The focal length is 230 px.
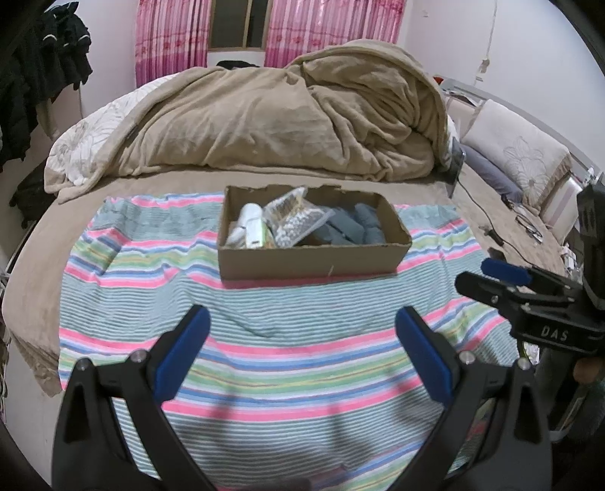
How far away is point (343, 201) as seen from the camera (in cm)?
36.9

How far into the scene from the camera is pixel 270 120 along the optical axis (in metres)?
0.476

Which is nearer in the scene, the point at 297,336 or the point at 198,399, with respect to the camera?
the point at 198,399

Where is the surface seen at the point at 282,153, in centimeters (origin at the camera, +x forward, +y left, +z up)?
(51.3, 4.2, 21.3)

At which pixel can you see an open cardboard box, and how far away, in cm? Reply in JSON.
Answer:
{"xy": [314, 261], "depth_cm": 27.9}

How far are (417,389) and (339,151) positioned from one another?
0.513 meters

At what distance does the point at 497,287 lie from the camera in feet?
0.375

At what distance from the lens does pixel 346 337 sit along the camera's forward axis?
0.877 ft

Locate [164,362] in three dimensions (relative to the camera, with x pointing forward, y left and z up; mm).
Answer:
(67, 51, -44)

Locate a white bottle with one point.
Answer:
[250, 217]

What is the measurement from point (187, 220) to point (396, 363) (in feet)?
1.248

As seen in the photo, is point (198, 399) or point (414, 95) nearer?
point (198, 399)

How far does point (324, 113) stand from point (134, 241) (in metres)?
0.506

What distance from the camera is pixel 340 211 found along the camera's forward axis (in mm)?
339

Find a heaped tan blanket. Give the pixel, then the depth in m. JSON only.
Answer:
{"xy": [295, 113], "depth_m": 0.484}

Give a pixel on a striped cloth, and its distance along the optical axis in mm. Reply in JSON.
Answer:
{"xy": [265, 378], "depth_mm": 220}

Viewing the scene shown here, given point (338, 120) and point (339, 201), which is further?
point (338, 120)

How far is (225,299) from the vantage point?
0.266 metres

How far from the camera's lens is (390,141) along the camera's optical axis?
55.6 centimetres

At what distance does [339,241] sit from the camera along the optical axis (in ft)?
0.958

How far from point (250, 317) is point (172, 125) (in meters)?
0.471
